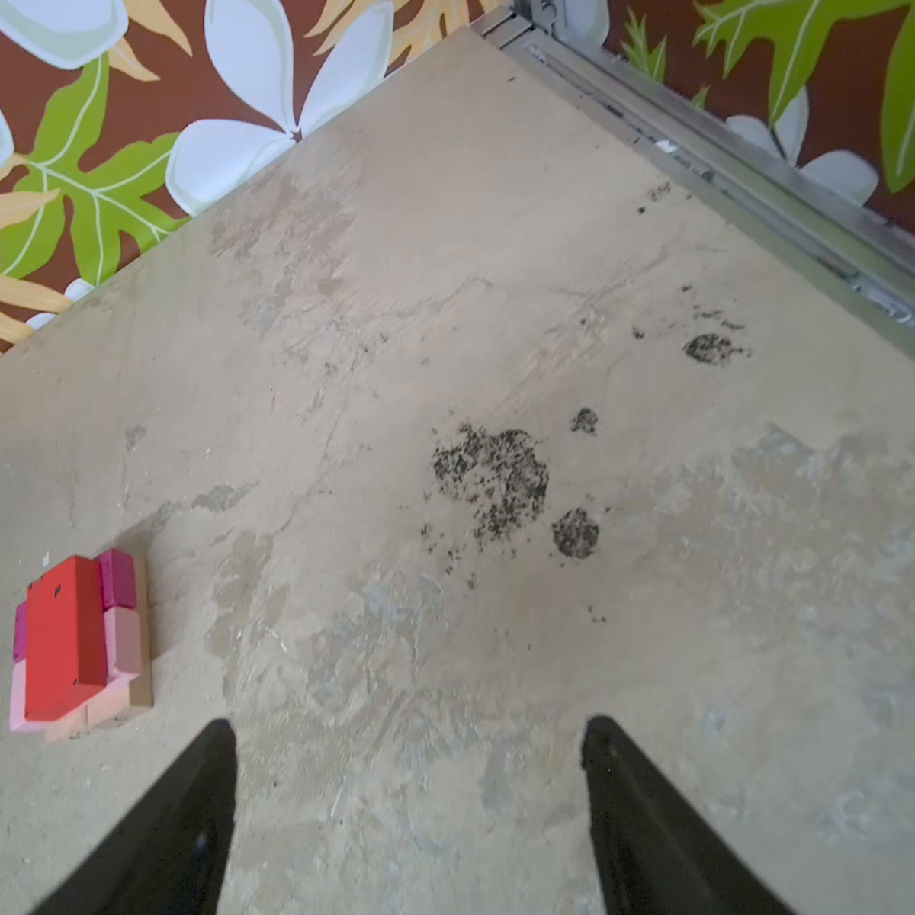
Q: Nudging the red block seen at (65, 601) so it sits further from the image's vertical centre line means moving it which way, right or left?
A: left
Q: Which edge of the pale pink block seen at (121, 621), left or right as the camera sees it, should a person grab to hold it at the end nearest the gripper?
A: right
